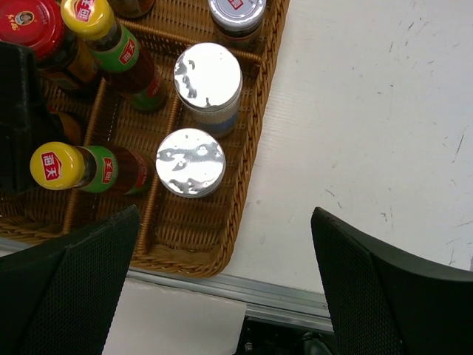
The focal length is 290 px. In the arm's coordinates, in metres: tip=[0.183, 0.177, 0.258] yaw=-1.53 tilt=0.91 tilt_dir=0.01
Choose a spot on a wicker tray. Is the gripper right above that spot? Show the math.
Wicker tray: at (188, 236)
Spot straight below the gripper: (224, 198)
Offset right in the picture ≈ -0.048 m
Offset up in the picture ≈ -0.050 m
Picture right, in the arm's axes = (cos(yaw), sin(yaw)) = (cos(-1.53), sin(-1.53)) = (0.041, -0.999)
Picture up, in the arm's axes = (-sin(yaw), cos(yaw)) = (0.999, 0.041)
Move = offset right * picture right + offset up * picture up = -0.048 * (0.041, -0.999) + (-0.050) * (0.999, 0.041) = (-0.052, 0.046) m
Goal = tip + move = (0.183, 0.177) + (-0.052, 0.046) = (0.131, 0.223) m
Distance to move = sqrt((-0.052)^2 + 0.046^2) = 0.069 m
Lined up (within 0.02 m)? 0.069 >= 0.02, so no
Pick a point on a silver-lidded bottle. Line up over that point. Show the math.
Silver-lidded bottle: at (208, 72)
Spot straight below the gripper: (224, 198)
Offset right in the picture ≈ -0.015 m
Offset up in the picture ≈ 0.111 m
Picture right, in the arm's axes = (cos(yaw), sin(yaw)) = (cos(-1.53), sin(-1.53)) = (0.041, -0.999)
Picture up, in the arm's axes = (-sin(yaw), cos(yaw)) = (0.999, 0.041)
Move = offset right * picture right + offset up * picture up = -0.015 * (0.041, -0.999) + 0.111 * (0.999, 0.041) = (0.110, 0.020) m
Goal = tip + move = (0.183, 0.177) + (0.110, 0.020) = (0.293, 0.197) m
Distance to move = sqrt(0.110^2 + 0.020^2) = 0.112 m
Lined up to begin with (within 0.02 m)? 0.112 >= 0.02, so no
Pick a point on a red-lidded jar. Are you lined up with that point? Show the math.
Red-lidded jar: at (32, 24)
Spot straight below the gripper: (224, 198)
Offset right in the picture ≈ -0.167 m
Offset up in the picture ≈ 0.153 m
Picture right, in the arm's axes = (cos(yaw), sin(yaw)) = (cos(-1.53), sin(-1.53)) = (0.041, -0.999)
Picture up, in the arm's axes = (-sin(yaw), cos(yaw)) = (0.999, 0.041)
Move = offset right * picture right + offset up * picture up = -0.167 * (0.041, -0.999) + 0.153 * (0.999, 0.041) = (0.146, 0.173) m
Goal = tip + move = (0.183, 0.177) + (0.146, 0.173) = (0.329, 0.350) m
Distance to move = sqrt(0.146^2 + 0.173^2) = 0.226 m
Lined up (within 0.02 m)? 0.226 >= 0.02, so no
